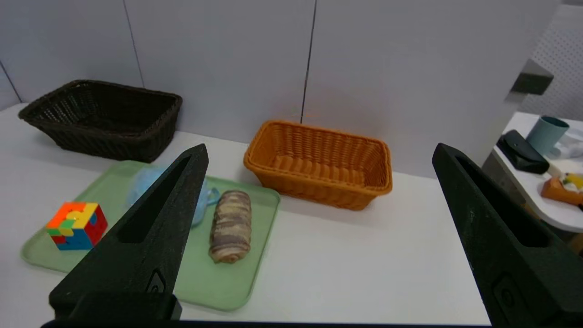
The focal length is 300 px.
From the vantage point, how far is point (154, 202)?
86 millimetres

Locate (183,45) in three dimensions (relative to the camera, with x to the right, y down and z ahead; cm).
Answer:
(-24.2, -26.3, 64.5)

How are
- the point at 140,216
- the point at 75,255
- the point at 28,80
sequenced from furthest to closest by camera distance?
the point at 28,80
the point at 75,255
the point at 140,216

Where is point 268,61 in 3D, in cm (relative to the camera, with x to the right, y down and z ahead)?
(-5.5, -22.4, 63.1)

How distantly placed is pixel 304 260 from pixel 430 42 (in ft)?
1.526

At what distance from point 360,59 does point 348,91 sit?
0.234ft

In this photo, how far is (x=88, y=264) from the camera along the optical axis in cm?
6.6

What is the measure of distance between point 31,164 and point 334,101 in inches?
26.46

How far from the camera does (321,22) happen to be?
564mm

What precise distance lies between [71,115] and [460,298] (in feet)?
3.014

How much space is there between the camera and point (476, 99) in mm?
602

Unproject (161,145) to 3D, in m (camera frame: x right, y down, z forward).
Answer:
(-0.309, -0.048, 0.690)

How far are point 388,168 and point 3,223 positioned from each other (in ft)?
2.327

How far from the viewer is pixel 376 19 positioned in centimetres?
54.4

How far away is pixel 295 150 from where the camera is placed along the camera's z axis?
722 millimetres

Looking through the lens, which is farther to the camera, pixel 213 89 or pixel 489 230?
pixel 213 89

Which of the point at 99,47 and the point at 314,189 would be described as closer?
the point at 314,189

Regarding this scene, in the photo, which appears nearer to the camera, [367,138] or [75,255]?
[75,255]

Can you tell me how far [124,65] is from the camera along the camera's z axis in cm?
70.4

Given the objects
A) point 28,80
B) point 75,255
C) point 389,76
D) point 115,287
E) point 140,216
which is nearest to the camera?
point 115,287

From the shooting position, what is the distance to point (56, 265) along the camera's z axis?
0.457m

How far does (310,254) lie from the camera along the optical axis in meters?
0.523

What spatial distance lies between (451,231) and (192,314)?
1.656 feet
